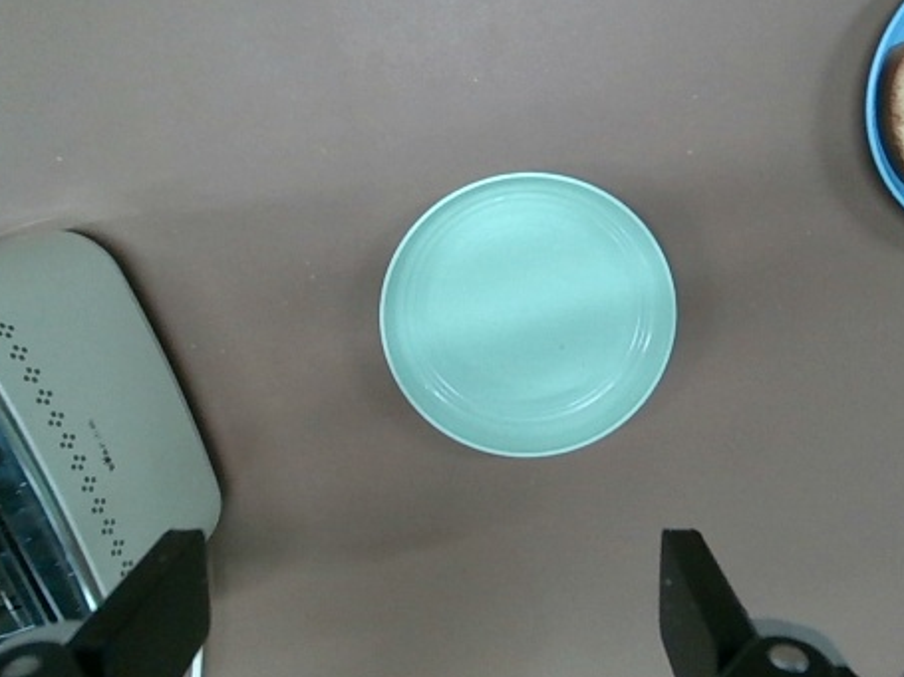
(1) Imagine someone sliding the green plate at pixel <527, 314> over to the toaster. Right or left, in the image?
Solution: left
(2) Would the fingertips move past the green plate at pixel <527, 314> with the gripper advancing 20 cm? Return a boolean.
Solution: false
